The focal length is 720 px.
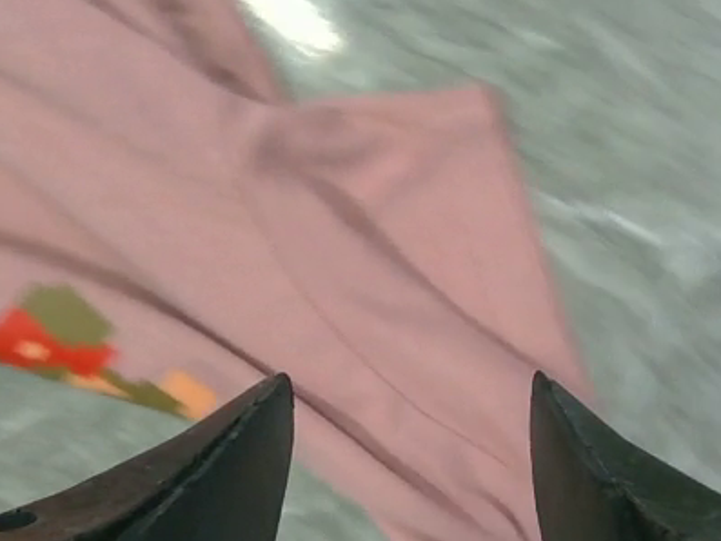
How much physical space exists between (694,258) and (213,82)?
22.5 cm

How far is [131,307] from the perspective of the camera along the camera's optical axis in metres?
0.328

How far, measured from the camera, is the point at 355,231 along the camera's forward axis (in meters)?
0.318

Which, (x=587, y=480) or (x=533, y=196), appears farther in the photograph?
(x=533, y=196)

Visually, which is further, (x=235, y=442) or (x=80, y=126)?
(x=80, y=126)

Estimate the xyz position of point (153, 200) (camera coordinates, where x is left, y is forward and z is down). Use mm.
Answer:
(89, 322, -30)

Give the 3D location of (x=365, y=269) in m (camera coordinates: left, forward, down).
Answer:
(-0.003, 0.319, 0.000)

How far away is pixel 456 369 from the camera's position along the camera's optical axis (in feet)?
1.050

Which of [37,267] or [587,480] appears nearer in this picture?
[587,480]

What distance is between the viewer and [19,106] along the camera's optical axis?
1.055ft

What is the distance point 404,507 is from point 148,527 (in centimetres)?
26.7

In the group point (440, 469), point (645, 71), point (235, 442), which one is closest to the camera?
point (235, 442)

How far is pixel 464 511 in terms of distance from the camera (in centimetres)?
32.6

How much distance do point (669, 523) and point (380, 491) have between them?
270 millimetres

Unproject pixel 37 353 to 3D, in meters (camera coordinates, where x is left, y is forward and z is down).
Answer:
(0.141, 0.327, 0.037)

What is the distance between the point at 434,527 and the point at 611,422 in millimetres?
96

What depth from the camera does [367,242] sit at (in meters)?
0.318

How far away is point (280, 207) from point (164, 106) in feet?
0.212

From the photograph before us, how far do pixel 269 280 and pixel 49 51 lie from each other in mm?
132

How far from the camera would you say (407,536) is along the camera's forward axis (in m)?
0.329

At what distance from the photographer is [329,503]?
12.99 inches

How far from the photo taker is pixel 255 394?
0.438 feet

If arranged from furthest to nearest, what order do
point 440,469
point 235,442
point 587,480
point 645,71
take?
point 440,469, point 645,71, point 235,442, point 587,480
